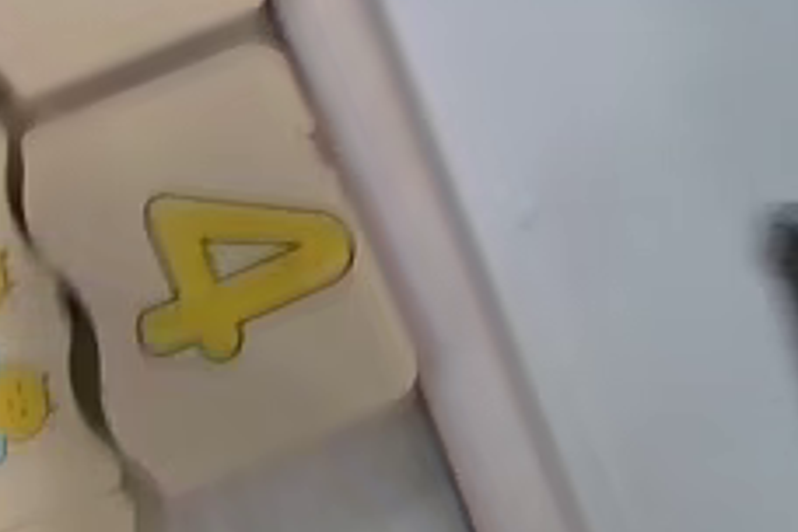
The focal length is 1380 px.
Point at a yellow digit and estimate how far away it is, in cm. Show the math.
Location: (309, 246)
Edges: (239, 353), (252, 203)
Apparent span = sqrt((252 - 239)^2 + (353 - 203)^2) = 151 px
Physical span ≈ 1.4 cm
Depth = focal length * physical span / apparent span = 1380 * 1.4 / 151 = 12.8 cm
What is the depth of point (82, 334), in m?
0.12
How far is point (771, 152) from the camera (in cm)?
13.5
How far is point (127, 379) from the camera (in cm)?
12.5
